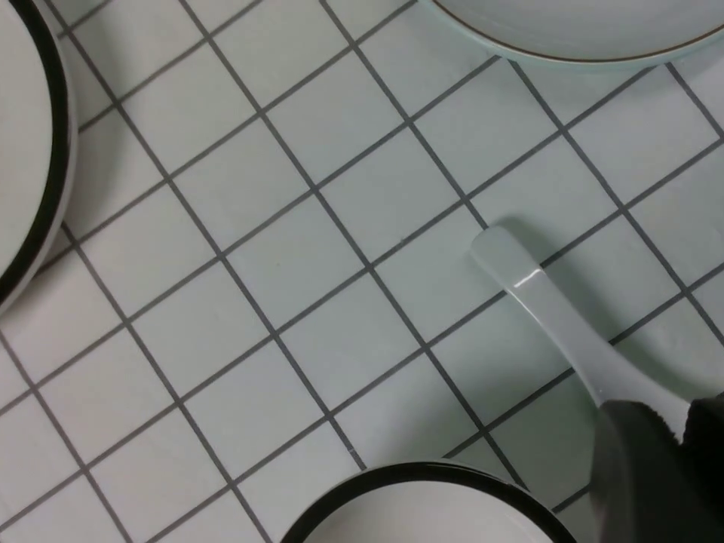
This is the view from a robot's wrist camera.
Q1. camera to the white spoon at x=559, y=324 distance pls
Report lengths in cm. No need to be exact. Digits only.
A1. 26

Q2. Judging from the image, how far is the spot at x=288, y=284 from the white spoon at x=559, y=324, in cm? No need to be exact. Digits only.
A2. 11

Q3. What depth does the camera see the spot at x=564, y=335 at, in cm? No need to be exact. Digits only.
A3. 26

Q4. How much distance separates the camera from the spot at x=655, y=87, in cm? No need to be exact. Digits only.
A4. 26

